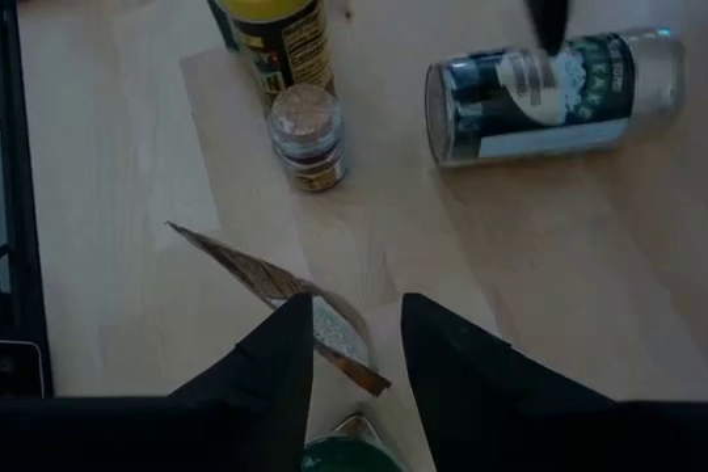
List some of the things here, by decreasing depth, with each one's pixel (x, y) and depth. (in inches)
- small cork-topped glass jar: [304, 122]; 8.2 in
- glass jar with label: [599, 91]; 7.9 in
- yellow-lidded black container: [286, 41]; 7.8 in

